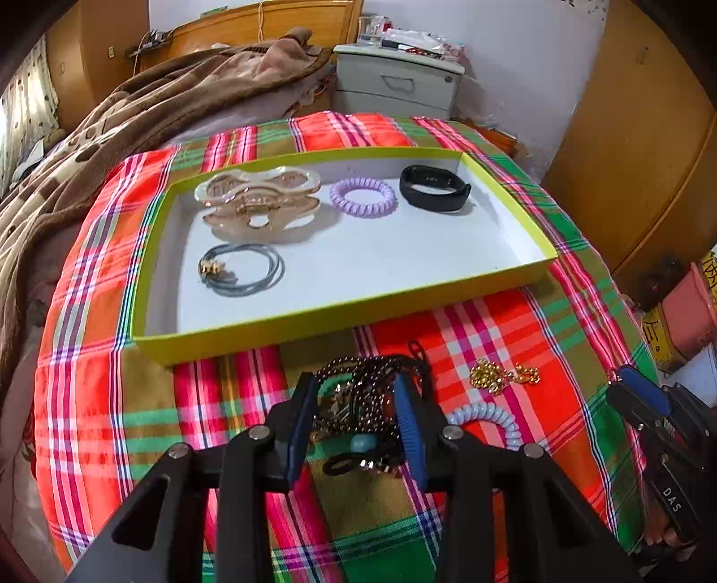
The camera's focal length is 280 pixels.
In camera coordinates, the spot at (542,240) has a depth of 6.8 inches.
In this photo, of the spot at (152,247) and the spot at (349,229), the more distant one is the spot at (349,229).
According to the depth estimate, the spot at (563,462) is 4.6 inches from the camera.
